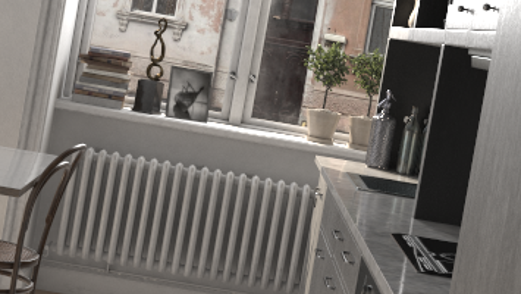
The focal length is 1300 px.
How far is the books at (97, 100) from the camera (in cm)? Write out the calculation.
Endpoints: (70, 98), (124, 101)
Real span: about 26.8 cm
Span in pixels = sqrt((124 - 70)^2 + (101 - 98)^2) = 54 px
Depth = focal length * real span / span in pixels = 1300 * 26.8 / 54 = 645.2 cm
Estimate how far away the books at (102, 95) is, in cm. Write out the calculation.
Endpoints: (72, 94), (125, 97)
Real span: about 26.9 cm
Span in pixels = sqrt((125 - 72)^2 + (97 - 94)^2) = 53 px
Depth = focal length * real span / span in pixels = 1300 * 26.9 / 53 = 659.8 cm
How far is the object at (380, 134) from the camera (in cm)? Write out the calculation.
Endpoints: (386, 88), (378, 169)
Real span: about 36.3 cm
Span in pixels = sqrt((386 - 378)^2 + (169 - 88)^2) = 81 px
Depth = focal length * real span / span in pixels = 1300 * 36.3 / 81 = 582.6 cm
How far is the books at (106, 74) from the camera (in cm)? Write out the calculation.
Endpoints: (83, 72), (130, 76)
Real span: about 24.0 cm
Span in pixels = sqrt((130 - 83)^2 + (76 - 72)^2) = 47 px
Depth = focal length * real span / span in pixels = 1300 * 24.0 / 47 = 663.8 cm
